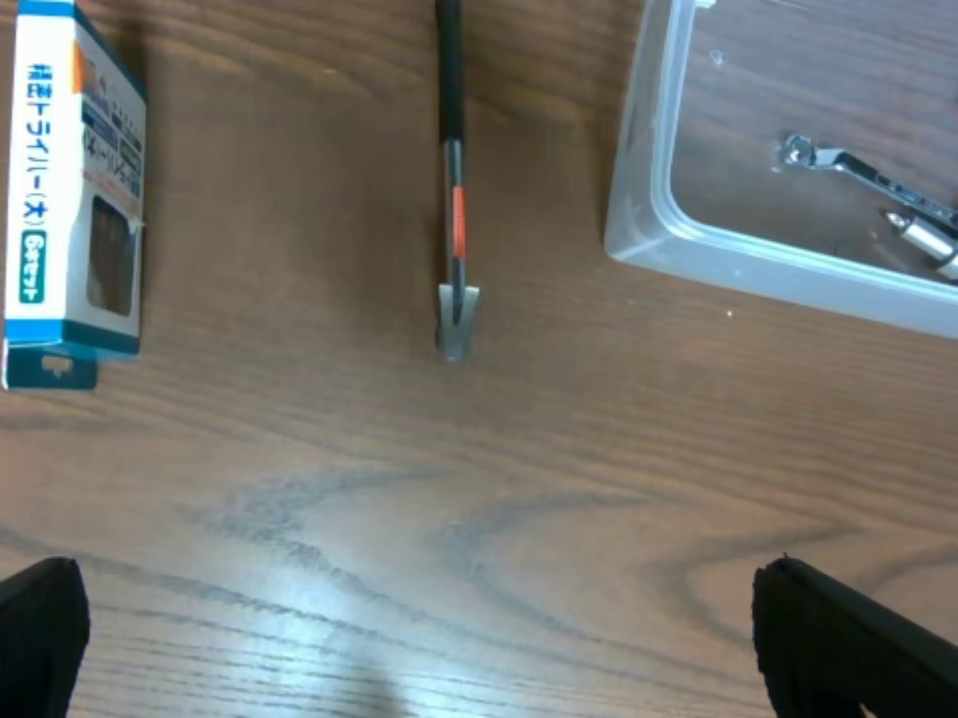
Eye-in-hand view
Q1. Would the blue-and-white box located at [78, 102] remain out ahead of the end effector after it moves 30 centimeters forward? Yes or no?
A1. no

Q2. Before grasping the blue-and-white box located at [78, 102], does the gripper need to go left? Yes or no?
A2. yes

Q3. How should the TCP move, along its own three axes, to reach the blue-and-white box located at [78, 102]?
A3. left: 13.9 centimeters, up: 5.3 centimeters, forward: 19.1 centimeters

